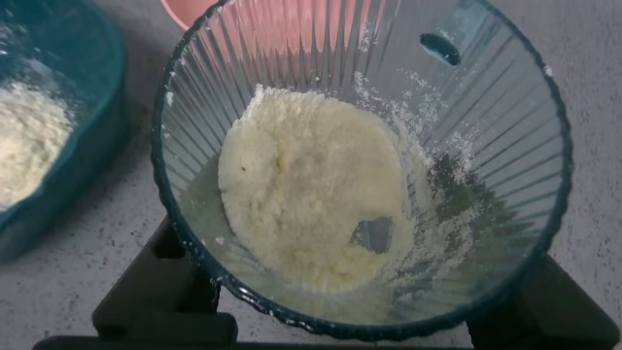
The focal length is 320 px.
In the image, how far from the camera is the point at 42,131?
0.770 feet

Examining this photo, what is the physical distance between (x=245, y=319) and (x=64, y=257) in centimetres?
13.5

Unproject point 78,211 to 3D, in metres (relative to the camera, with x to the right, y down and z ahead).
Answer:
(-0.170, 0.024, 0.230)

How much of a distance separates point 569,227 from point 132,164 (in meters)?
0.36

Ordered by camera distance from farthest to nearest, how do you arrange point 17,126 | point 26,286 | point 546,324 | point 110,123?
point 17,126
point 26,286
point 110,123
point 546,324

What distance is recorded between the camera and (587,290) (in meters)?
0.25

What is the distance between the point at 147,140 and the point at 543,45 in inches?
15.95

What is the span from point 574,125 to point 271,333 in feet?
1.09

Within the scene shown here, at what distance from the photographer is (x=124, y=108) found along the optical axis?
0.20 m

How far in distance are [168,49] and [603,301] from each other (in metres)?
0.42

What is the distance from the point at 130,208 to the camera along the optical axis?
23.5 cm

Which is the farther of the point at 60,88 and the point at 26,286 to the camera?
the point at 60,88

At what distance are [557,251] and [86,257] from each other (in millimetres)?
361

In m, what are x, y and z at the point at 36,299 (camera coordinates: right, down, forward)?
(-0.182, 0.081, 0.209)

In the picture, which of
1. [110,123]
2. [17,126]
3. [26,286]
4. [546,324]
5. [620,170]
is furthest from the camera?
[620,170]

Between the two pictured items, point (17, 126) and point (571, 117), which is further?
point (571, 117)

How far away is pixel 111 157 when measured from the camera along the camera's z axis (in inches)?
9.22

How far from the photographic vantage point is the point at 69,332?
204 mm

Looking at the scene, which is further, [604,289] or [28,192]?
[604,289]

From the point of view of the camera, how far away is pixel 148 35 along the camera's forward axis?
28.9cm

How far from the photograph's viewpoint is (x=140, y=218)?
0.764 feet

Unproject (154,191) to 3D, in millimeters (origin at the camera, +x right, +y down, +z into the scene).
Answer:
(-118, 10, 241)

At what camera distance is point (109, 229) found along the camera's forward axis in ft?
0.75
